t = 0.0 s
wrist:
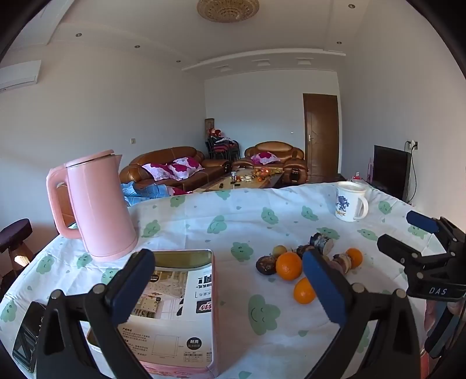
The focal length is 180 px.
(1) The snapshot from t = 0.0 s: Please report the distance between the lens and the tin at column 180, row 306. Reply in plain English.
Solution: The camera is 0.22 m from the tin at column 180, row 306.
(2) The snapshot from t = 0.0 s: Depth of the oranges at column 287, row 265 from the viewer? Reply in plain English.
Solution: 0.25 m.
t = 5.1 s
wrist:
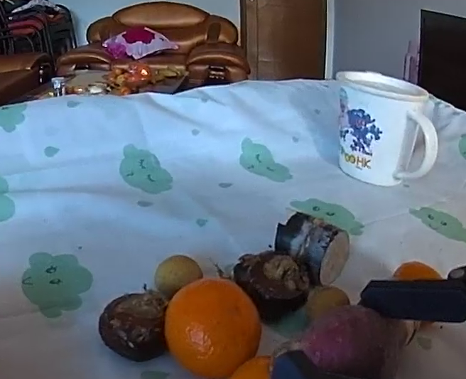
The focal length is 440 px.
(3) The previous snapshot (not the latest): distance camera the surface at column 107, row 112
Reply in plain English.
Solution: Somewhere near 1.98 m.
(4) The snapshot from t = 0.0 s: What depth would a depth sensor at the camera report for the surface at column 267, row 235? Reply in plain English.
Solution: Roughly 0.39 m.
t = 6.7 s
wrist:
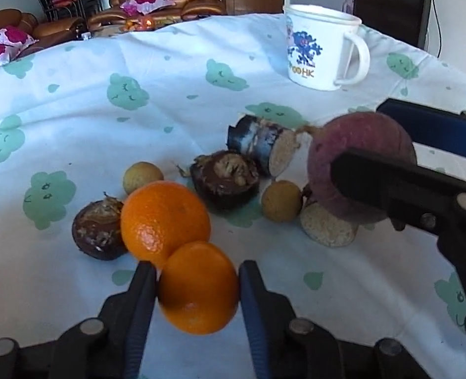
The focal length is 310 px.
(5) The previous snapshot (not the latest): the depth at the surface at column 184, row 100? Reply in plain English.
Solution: The surface at column 184, row 100 sits about 0.45 m away.
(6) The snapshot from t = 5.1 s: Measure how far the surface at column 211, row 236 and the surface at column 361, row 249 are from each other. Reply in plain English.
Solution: They're about 0.11 m apart.
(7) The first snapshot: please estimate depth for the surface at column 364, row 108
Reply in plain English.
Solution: Looks like 2.07 m.
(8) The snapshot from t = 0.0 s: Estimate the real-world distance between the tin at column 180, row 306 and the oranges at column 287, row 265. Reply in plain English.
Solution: That's roughly 0.17 m.
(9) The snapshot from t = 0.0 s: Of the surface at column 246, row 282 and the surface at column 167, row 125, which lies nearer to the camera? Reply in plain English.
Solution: I'd say the surface at column 246, row 282.
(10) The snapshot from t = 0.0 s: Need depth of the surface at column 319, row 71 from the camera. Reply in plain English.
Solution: Depth: 3.11 m.
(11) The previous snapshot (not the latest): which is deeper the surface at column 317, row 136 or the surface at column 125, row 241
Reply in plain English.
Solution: The surface at column 317, row 136, by depth.
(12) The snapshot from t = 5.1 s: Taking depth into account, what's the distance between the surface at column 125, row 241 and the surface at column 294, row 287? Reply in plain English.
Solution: approx 0.13 m
